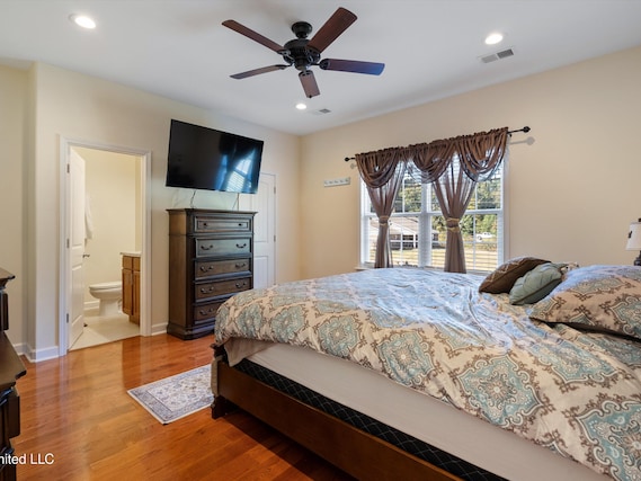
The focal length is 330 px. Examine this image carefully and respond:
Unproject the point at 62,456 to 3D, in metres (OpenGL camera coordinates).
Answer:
(-1.40, -1.17, -1.75)

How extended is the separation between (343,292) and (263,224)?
3.15 m

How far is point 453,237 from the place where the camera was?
3710 mm

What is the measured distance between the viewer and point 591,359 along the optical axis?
107cm

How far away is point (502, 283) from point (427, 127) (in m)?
2.46

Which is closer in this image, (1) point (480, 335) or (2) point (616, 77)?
(1) point (480, 335)

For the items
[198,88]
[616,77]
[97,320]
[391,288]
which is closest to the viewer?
[391,288]

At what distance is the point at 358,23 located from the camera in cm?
247

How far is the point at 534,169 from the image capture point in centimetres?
328

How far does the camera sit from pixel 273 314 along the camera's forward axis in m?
1.81

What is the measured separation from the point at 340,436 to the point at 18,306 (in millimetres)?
3522

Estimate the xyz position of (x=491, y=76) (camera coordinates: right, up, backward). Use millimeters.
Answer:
(1718, 1651, -3321)

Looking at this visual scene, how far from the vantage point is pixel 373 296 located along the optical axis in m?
1.96

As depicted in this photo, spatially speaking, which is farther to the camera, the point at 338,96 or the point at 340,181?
the point at 340,181

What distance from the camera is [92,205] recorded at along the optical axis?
4892 millimetres

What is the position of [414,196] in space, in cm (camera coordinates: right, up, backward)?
(119, 56, -420)

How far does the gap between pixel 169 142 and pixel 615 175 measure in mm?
4367

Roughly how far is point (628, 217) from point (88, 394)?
457 centimetres

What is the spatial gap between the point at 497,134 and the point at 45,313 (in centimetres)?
481

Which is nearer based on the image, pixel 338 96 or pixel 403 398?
pixel 403 398

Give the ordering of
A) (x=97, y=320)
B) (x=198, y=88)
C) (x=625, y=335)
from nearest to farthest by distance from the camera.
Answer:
(x=625, y=335) < (x=198, y=88) < (x=97, y=320)

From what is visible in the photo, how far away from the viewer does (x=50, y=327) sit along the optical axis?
3.12 m

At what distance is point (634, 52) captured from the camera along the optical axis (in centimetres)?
281
